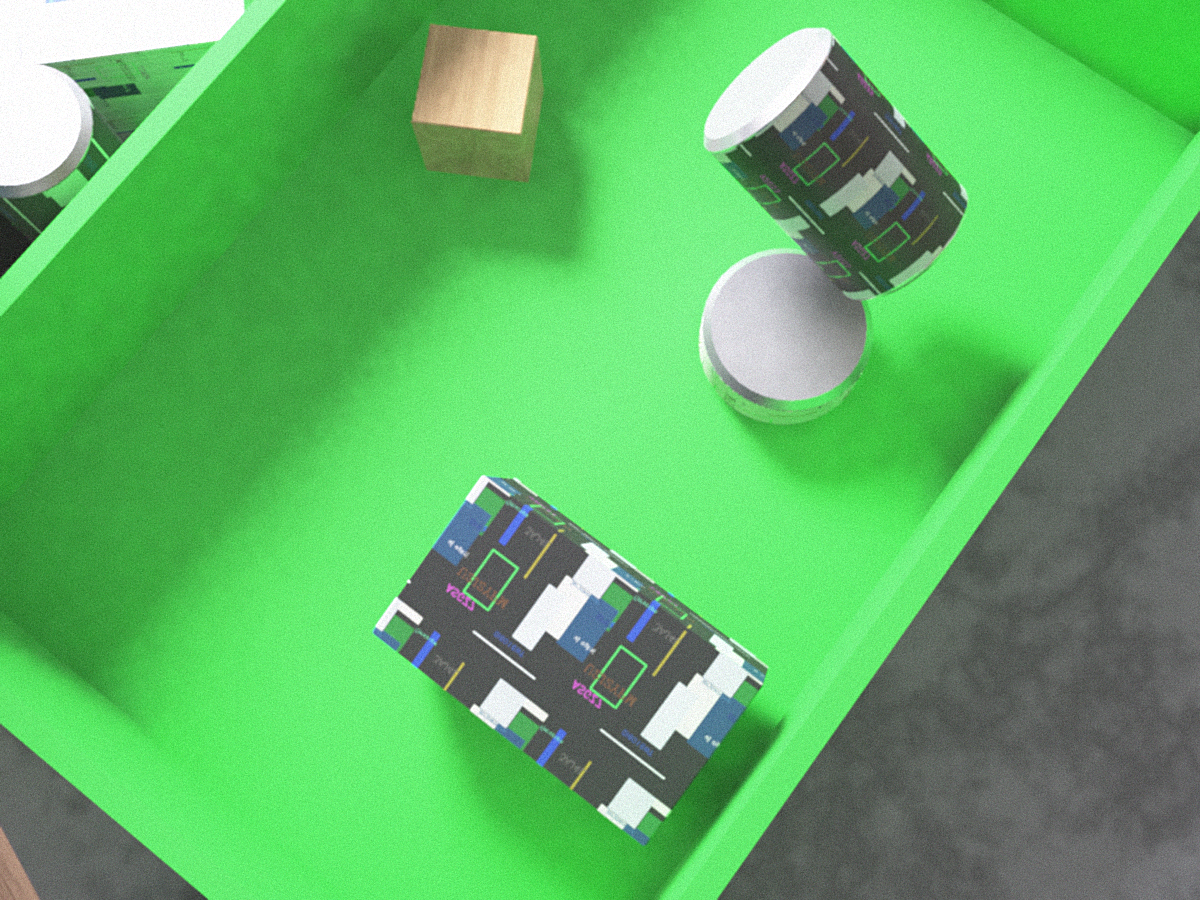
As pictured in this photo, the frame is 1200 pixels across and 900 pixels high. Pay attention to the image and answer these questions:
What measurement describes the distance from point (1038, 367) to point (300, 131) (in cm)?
39.4

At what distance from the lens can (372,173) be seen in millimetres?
719

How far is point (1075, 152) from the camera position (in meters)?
0.716

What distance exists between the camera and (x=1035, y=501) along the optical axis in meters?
0.674

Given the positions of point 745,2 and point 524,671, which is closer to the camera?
point 524,671

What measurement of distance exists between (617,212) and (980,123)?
7.98 inches

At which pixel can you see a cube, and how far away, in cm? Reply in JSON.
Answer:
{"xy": [478, 102], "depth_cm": 66.7}

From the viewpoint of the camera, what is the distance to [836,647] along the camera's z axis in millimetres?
630

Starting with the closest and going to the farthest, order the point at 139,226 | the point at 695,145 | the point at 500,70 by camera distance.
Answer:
the point at 139,226
the point at 500,70
the point at 695,145

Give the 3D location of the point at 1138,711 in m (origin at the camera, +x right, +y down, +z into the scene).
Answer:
(0.262, 0.127, 0.648)

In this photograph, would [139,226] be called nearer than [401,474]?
Yes

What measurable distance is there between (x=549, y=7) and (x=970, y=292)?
0.279m

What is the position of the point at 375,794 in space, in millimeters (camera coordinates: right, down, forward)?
(-108, 166, 642)

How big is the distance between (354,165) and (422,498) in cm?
18.9

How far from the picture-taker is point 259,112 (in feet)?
2.146

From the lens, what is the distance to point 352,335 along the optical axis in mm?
697

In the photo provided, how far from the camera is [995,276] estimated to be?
70.0cm

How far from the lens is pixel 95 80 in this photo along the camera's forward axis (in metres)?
0.677
